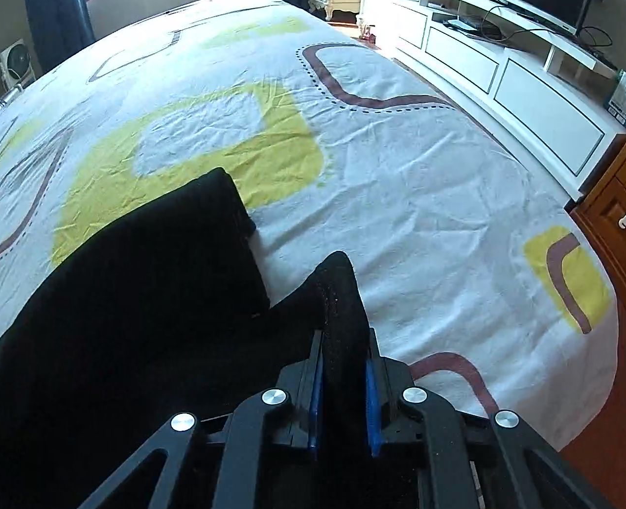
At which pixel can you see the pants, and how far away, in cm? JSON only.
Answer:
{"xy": [136, 288], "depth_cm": 13.3}

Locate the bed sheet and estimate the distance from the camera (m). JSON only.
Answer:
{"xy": [440, 190], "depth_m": 0.196}

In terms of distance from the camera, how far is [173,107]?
28.3 cm

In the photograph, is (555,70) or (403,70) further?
(555,70)

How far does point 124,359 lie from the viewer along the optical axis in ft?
0.424

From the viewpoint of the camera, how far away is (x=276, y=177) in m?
0.206

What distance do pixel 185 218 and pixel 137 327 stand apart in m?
0.062

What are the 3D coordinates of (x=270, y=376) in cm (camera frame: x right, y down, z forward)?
(-2.1, 5.6, 13.0)

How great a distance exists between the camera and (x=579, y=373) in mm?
119

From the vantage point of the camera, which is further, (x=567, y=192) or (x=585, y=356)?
(x=567, y=192)

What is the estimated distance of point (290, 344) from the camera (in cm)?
13.8

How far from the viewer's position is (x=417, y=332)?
14.2cm

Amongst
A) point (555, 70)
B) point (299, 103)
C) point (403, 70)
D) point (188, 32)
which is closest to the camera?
point (299, 103)

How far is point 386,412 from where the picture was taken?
0.225 ft

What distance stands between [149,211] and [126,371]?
86 mm

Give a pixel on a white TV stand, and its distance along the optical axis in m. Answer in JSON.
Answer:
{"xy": [513, 67], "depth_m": 0.729}

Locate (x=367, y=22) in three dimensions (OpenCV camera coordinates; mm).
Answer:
(290, -1461, 1439)

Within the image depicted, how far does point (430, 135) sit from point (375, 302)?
16.8cm

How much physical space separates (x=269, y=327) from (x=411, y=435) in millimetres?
95

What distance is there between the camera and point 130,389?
127mm
